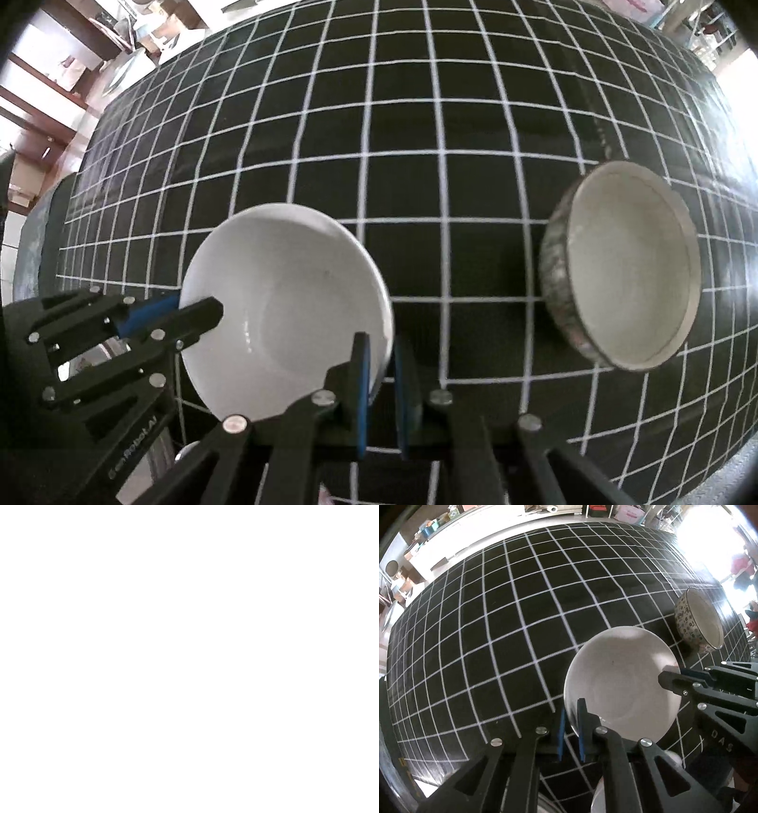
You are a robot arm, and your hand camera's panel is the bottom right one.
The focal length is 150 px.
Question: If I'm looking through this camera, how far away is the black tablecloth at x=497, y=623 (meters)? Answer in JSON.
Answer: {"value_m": 0.178}

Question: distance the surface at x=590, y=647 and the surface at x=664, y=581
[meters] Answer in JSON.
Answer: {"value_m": 0.249}

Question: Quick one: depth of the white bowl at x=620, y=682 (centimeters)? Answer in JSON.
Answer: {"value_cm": 15.5}

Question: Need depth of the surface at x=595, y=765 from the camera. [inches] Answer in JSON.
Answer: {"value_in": 5.9}

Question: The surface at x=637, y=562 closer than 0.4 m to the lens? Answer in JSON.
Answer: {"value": true}

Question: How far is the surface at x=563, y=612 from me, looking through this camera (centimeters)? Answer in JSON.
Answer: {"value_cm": 18.6}

